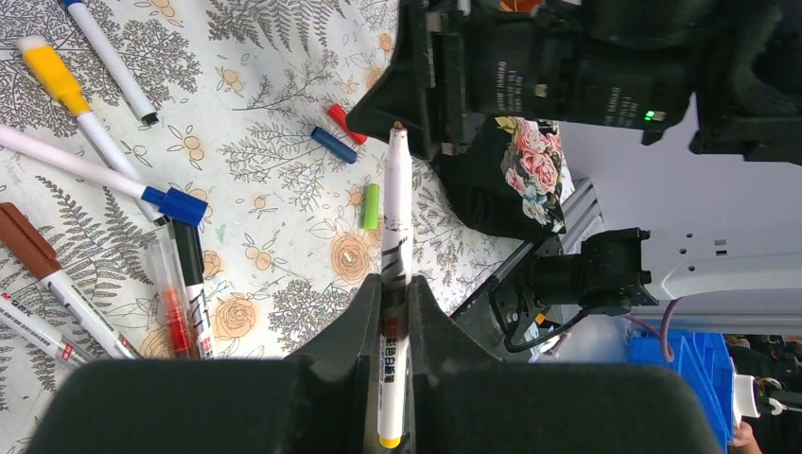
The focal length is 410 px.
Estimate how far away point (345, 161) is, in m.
0.350
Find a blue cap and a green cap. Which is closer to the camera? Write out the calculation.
Blue cap: pixel (179, 205), depth ≈ 23.4 cm
Green cap: pixel (372, 199), depth ≈ 35.8 cm
Depths: 23.4 < 35.8
Answer: blue cap
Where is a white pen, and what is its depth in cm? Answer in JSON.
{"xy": [396, 229], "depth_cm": 12.2}
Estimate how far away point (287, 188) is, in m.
0.310
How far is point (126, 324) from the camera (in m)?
0.226
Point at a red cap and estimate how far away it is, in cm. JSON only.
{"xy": [335, 111], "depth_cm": 34.3}
